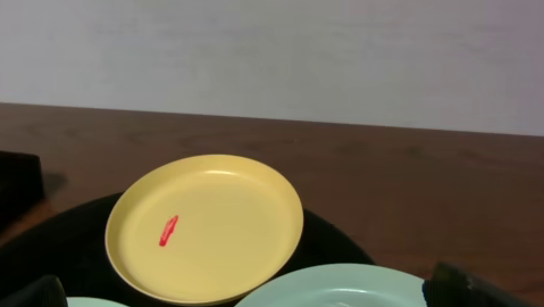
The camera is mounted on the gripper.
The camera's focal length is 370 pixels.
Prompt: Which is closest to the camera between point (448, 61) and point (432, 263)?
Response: point (432, 263)

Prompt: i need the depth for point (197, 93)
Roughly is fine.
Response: Around 633 mm.

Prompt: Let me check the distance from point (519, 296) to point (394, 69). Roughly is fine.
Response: Estimated: 357 mm.

